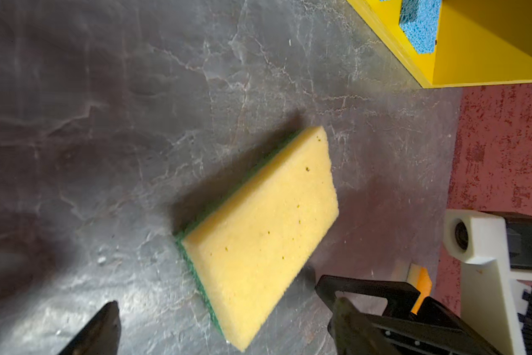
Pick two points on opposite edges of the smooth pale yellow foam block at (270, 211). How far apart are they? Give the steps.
True size: about 12.1 cm
Opposite edges: (208, 302), (325, 133)
Size in pixels = sqrt((325 - 208)^2 + (302 - 133)^2) = 206 px
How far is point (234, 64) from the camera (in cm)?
15.8
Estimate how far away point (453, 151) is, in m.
0.597
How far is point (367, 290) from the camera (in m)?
0.233
